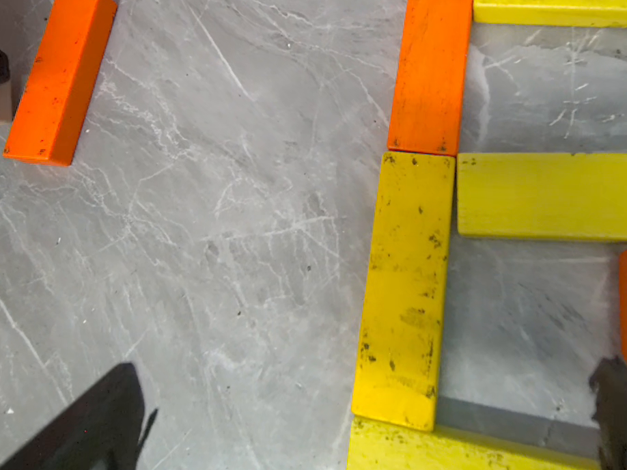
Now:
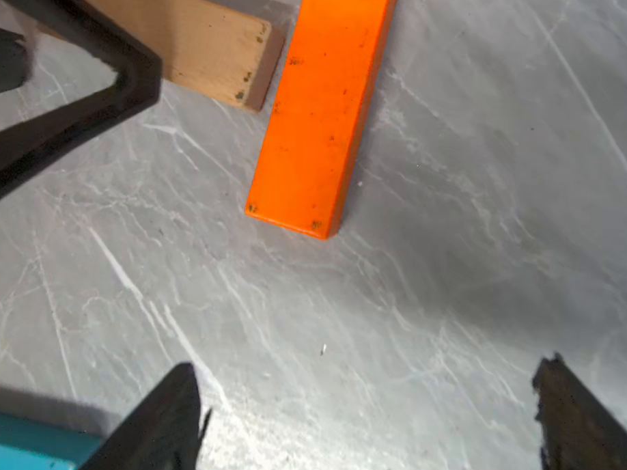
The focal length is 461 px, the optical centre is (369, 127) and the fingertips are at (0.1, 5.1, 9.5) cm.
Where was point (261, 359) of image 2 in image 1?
[19, 258]
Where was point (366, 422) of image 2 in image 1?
[81, 282]
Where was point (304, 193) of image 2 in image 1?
[37, 134]
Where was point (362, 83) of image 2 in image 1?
[75, 64]
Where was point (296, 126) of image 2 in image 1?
[36, 97]
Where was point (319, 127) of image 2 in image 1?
[49, 94]
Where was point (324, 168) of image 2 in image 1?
[49, 117]
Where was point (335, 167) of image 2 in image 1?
[56, 115]
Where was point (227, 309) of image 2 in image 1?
[1, 230]
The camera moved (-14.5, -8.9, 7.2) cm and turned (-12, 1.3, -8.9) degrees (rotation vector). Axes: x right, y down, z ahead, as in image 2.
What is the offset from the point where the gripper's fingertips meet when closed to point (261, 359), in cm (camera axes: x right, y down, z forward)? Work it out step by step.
Match in image 1: (19, 258)
Lens distortion: small
With the camera's turn undone = (19, 258) rotated by (12, -1.3, 8.9) degrees = (3, 105)
Shift in x = 3 − 261 = -258 px
Pixels from centre = 3 − 369 = -366 px
Depth = (focal length × move right − pixels from centre × move ahead) ÷ shift = (461 × (-14.5) − (-366) × 7.2) ÷ (-258) = (-6684.5 − (-2635.2)) ÷ (-258) = -4049.3 ÷ (-258) = 15.7 cm
Right of the camera ≈ -3.7 cm
Down from the camera ≈ 7.4 cm
From the fingertips = (right, down, depth) − fingertips = (-3.7, 7.4, 15.7) − (0.1, 5.1, 9.5) = (-3.8, 2.3, 6.2) cm
Would the fingertips close on that exact spot? no
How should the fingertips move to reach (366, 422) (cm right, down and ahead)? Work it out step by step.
Match in image 1: (81, 282)
Lens distortion: small
With the camera's turn undone = (81, 282) rotated by (12, -1.3, 8.9) degrees = (64, 137)
Shift in x = 64 − 366 = -302 px
Pixels from centre = 64 − 369 = -305 px
Depth = (focal length × move right − pixels from centre × move ahead) ÷ shift = (461 × (-14.5) − (-305) × 7.2) ÷ (-302) = (-6684.5 − (-2196)) ÷ (-302) = -4488.5 ÷ (-302) = 14.9 cm
Right of the camera ≈ -0.1 cm
Down from the camera ≈ 9.0 cm
From the fingertips = (right, down, depth) − fingertips = (-0.1, 9.0, 14.9) − (0.1, 5.1, 9.5) = (-0.2, 3.9, 5.4) cm
Would the fingertips close on that exact spot? no
